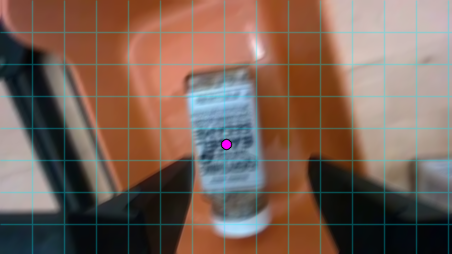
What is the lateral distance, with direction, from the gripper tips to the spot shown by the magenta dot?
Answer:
left 1.1cm
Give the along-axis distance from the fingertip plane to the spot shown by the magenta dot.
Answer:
2.9cm
